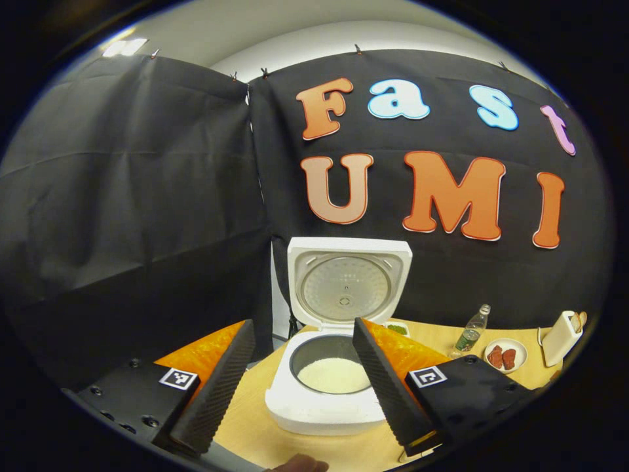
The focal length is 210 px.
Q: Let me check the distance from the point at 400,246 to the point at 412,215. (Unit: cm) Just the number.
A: 38.0
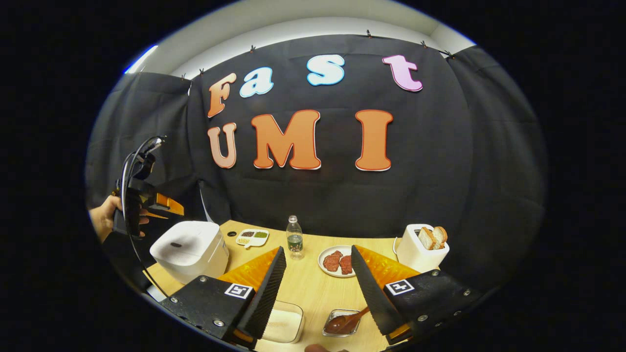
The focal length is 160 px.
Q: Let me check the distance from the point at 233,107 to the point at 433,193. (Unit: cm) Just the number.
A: 123.0
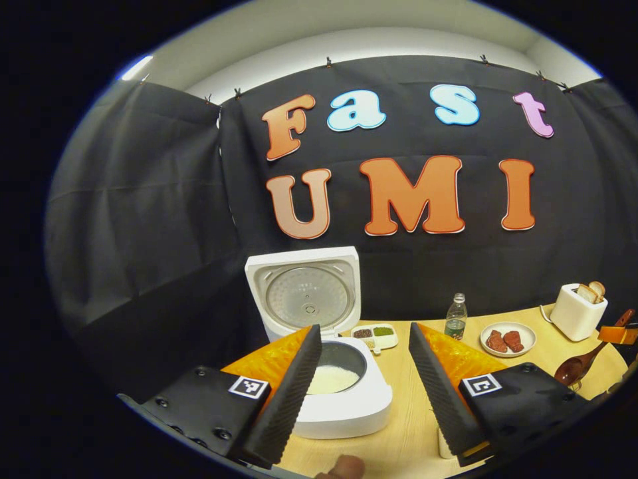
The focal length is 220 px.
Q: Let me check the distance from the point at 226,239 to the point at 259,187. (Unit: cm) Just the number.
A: 31.6
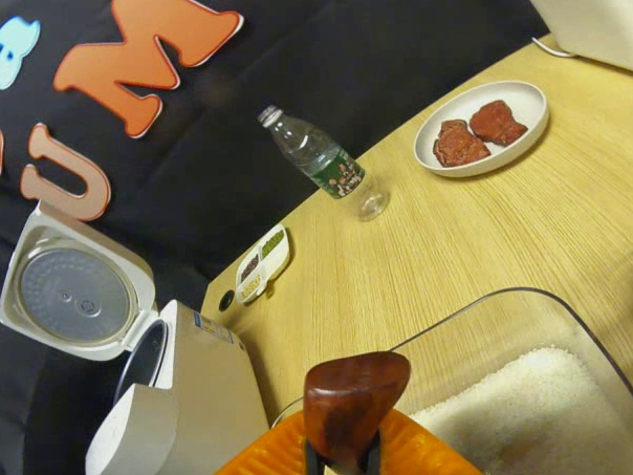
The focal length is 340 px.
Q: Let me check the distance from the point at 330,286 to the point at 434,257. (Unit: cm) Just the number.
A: 16.5
